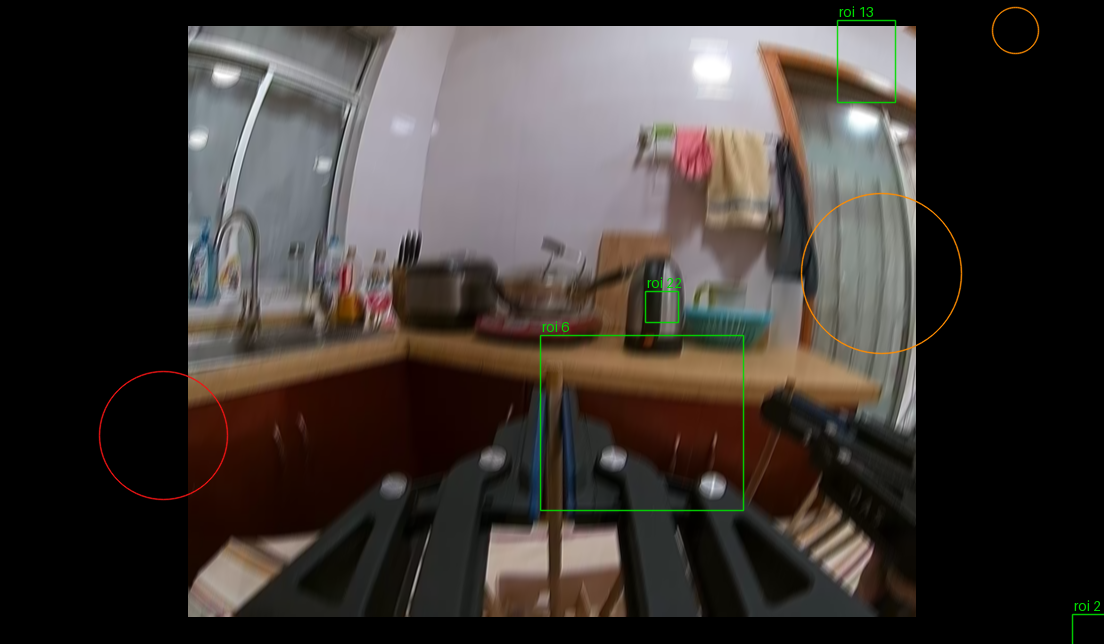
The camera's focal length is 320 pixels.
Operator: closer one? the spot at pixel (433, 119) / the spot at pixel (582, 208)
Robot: The spot at pixel (582, 208)
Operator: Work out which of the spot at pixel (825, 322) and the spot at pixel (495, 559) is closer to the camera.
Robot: The spot at pixel (495, 559)
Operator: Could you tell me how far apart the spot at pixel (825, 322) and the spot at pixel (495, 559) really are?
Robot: About 60.2 inches
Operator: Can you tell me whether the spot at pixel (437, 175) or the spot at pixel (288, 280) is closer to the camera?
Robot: The spot at pixel (288, 280)
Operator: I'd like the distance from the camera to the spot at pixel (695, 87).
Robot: About 36.9 inches
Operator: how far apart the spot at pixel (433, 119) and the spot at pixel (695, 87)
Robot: About 53.4 inches
